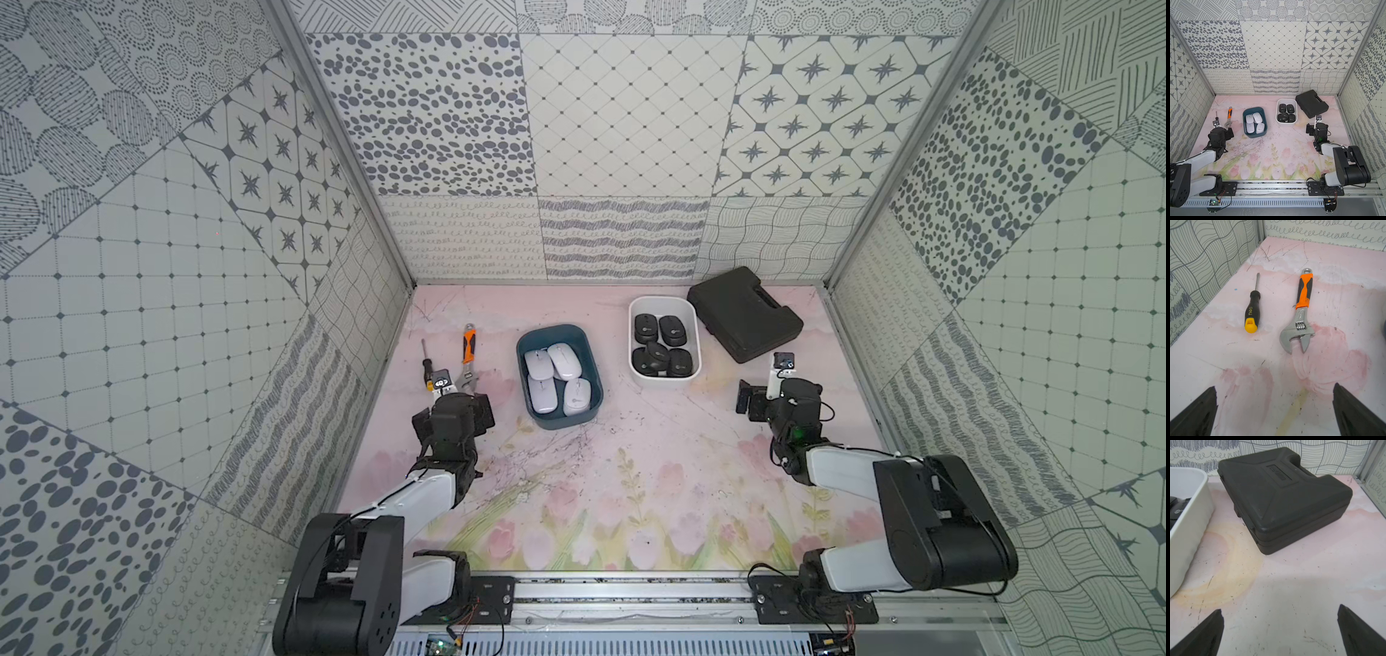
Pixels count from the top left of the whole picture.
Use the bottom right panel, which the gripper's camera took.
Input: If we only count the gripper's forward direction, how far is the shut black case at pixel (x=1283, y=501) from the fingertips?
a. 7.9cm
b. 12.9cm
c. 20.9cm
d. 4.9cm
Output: b
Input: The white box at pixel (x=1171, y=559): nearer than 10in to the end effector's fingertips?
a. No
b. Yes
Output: b
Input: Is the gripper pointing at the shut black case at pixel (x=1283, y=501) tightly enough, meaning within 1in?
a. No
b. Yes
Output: a
